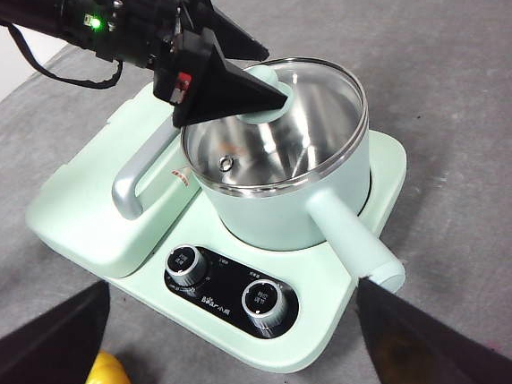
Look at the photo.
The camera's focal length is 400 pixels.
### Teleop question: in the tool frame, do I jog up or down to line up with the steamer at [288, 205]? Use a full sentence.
In the gripper's own frame, pointing straight at the steamer at [288, 205] requires the gripper to move down.

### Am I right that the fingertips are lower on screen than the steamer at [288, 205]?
Yes.

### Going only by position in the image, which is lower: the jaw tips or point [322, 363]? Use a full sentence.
In the image, point [322, 363] appears lower than the jaw tips.

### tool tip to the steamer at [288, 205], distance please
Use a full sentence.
The Euclidean distance from the gripper fingertips to the steamer at [288, 205] is 7.3 in.

